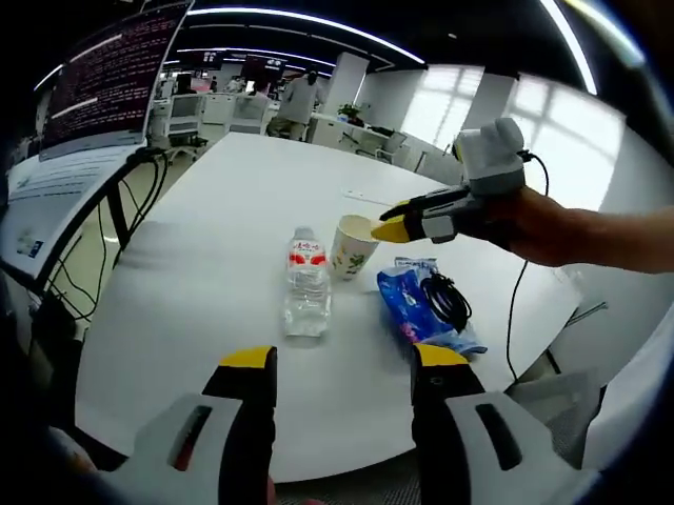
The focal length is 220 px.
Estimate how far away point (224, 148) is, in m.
0.661
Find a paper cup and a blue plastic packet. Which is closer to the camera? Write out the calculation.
Paper cup: at (354, 244), depth ≈ 29.5 cm
Blue plastic packet: at (398, 281), depth ≈ 33.4 cm
Compare the depths: 29.5 < 33.4
Answer: paper cup
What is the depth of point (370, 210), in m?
0.578
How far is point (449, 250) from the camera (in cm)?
55.1
